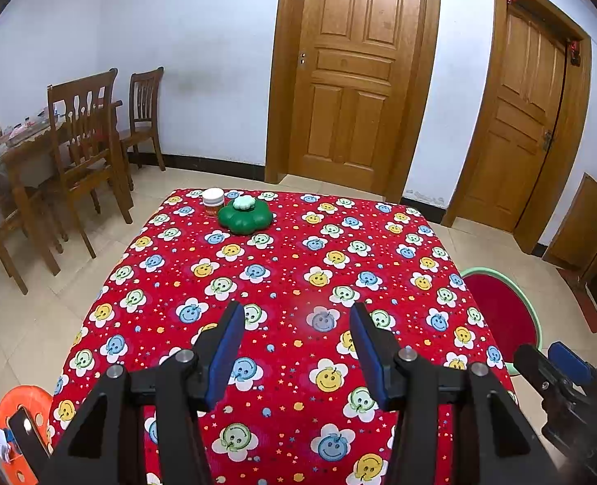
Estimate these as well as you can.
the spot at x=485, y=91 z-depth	1.00 m.
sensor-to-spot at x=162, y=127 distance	1.75 m.
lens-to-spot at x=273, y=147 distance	1.65 m.
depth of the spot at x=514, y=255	1.41 m.
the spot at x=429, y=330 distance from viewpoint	0.28 m.
